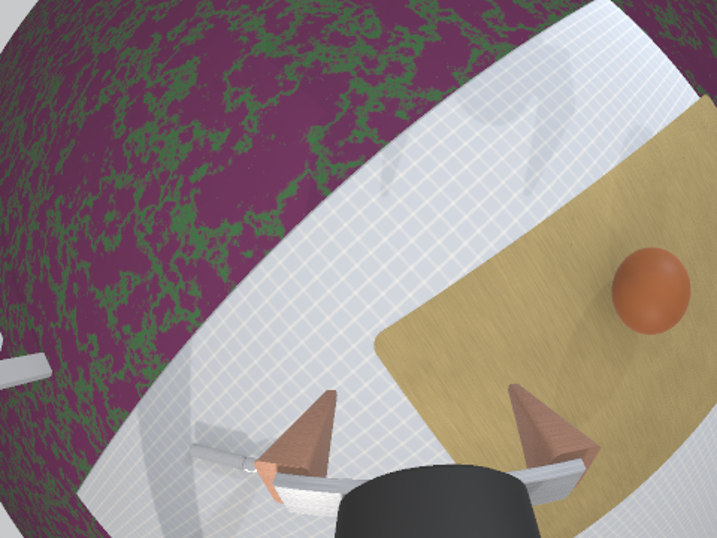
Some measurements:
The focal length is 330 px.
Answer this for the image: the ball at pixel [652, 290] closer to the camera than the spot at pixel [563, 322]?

Yes

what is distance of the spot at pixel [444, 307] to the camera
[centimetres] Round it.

Maybe 19 cm.

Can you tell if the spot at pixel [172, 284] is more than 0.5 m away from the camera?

Yes

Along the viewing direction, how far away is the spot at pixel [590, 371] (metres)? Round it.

0.18 m or so.

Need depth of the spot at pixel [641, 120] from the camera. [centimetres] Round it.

Looks like 18 cm.

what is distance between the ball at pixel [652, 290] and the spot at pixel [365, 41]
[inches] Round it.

It comes to 40 in.

